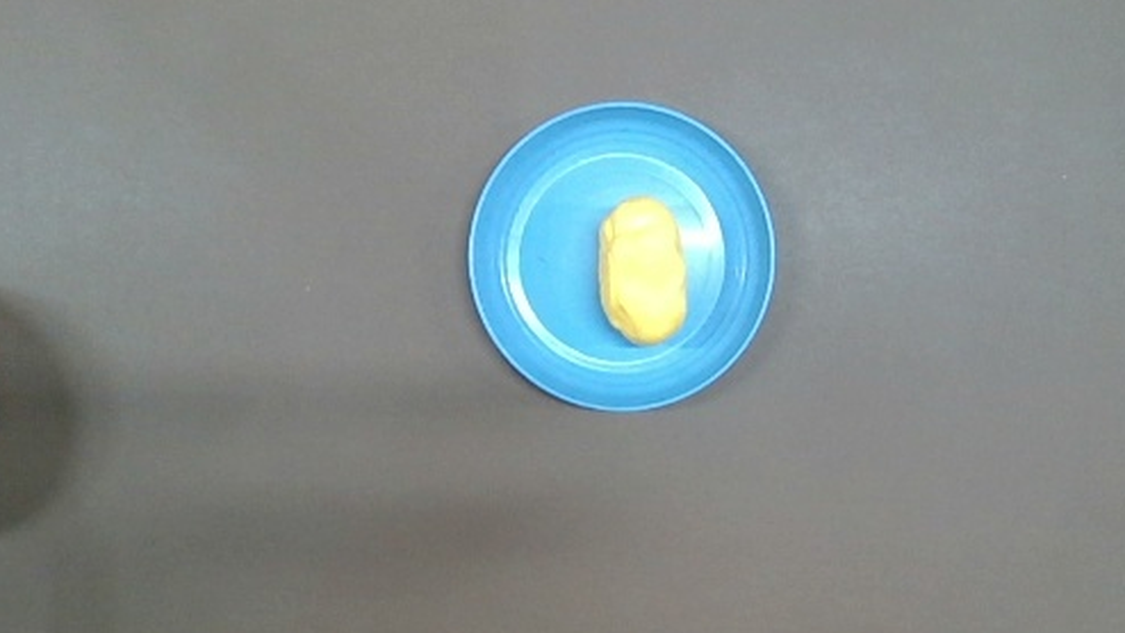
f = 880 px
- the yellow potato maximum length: 0.089 metres.
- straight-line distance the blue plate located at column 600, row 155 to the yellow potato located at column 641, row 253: 0.083 metres.
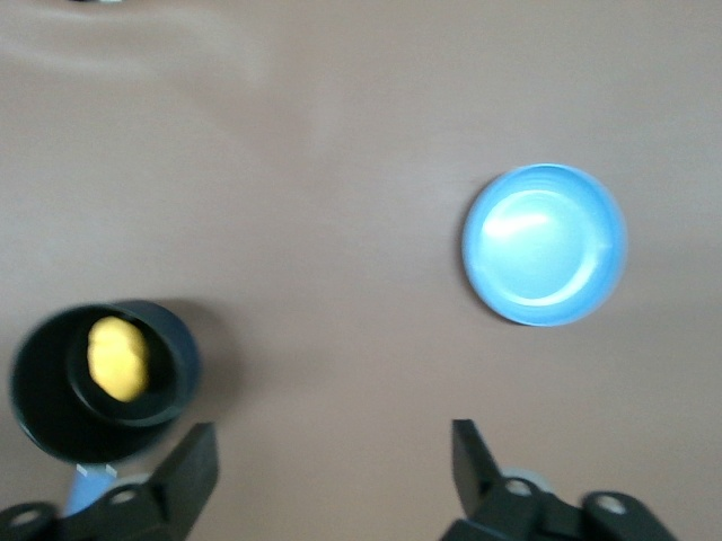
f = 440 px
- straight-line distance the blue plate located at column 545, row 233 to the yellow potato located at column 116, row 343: 0.515 metres.
